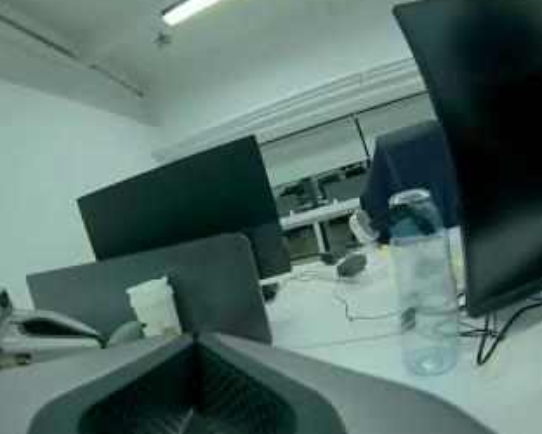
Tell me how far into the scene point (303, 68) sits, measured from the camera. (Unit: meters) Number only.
2.858
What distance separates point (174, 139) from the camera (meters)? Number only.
3.353
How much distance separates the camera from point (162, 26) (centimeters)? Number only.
241.2
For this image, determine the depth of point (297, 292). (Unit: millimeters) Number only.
812
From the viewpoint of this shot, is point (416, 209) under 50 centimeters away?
Yep
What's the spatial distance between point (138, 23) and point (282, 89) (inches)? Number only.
70.0
